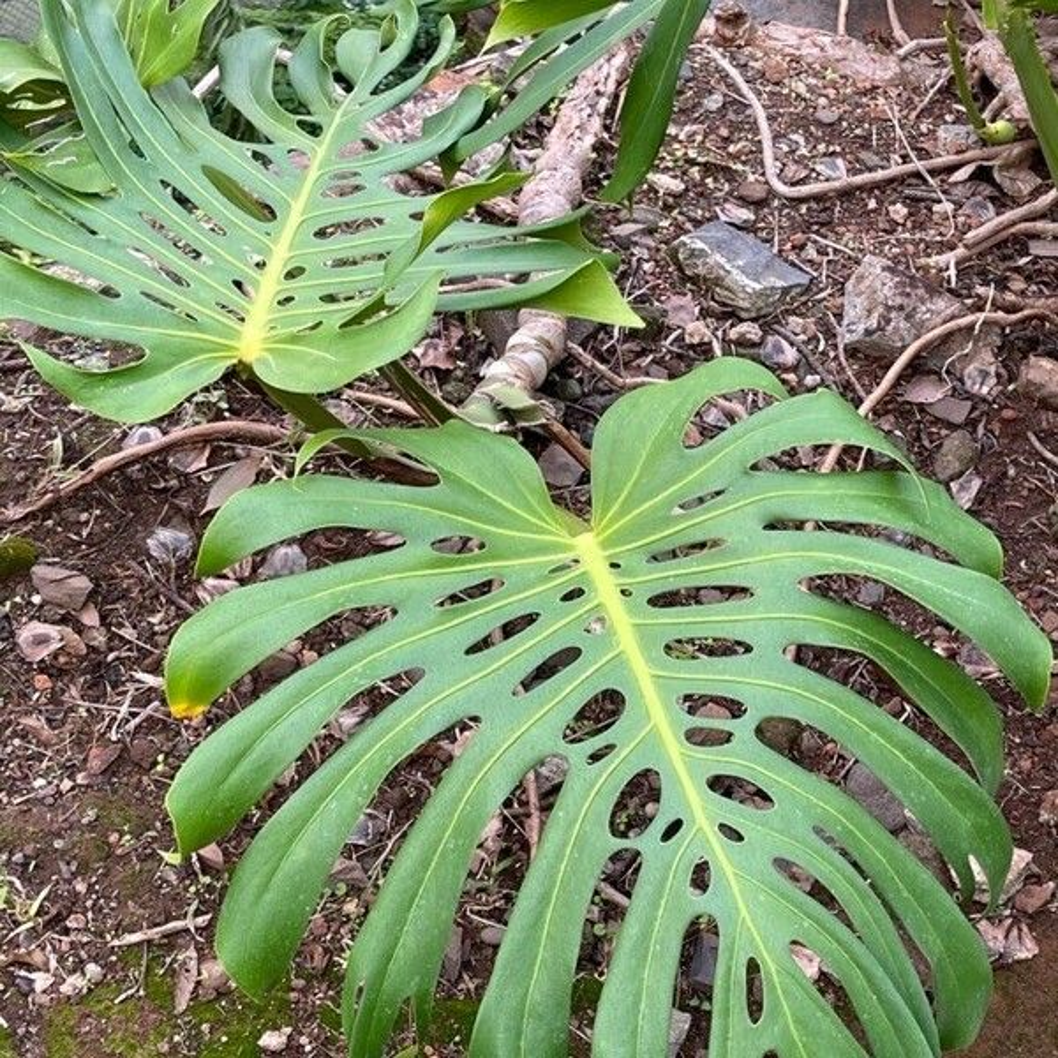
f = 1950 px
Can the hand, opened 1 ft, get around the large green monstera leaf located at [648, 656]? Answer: No
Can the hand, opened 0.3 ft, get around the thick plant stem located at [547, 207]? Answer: Yes
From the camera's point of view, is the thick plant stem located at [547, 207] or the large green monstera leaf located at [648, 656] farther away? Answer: thick plant stem
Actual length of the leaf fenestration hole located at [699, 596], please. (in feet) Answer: 0.3
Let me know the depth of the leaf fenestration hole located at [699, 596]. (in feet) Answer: 5.1
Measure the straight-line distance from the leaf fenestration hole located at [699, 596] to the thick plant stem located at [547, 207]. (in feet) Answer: 1.4
